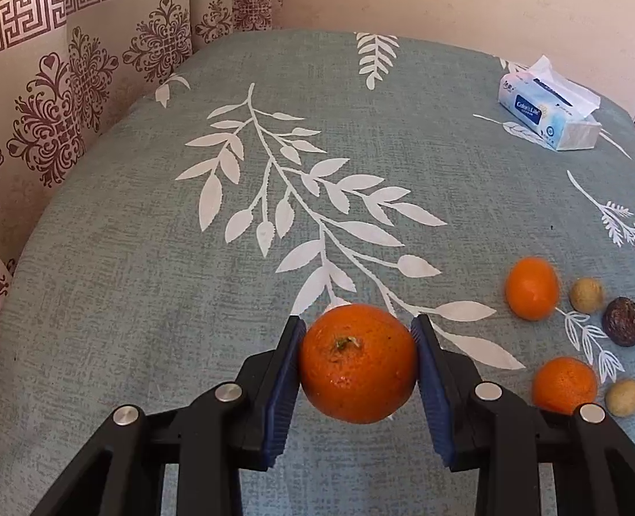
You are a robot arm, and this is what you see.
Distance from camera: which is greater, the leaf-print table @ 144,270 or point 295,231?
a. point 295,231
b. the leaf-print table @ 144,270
a
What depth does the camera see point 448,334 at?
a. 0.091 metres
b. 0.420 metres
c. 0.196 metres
c
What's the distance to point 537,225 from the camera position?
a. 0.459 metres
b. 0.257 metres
b
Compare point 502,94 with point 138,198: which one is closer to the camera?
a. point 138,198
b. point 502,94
a
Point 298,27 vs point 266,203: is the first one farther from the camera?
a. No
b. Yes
b
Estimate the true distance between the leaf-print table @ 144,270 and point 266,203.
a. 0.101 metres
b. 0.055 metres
a
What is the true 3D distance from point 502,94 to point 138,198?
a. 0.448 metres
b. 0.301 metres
a
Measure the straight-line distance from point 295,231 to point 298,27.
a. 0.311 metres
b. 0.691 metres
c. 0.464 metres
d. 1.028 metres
d
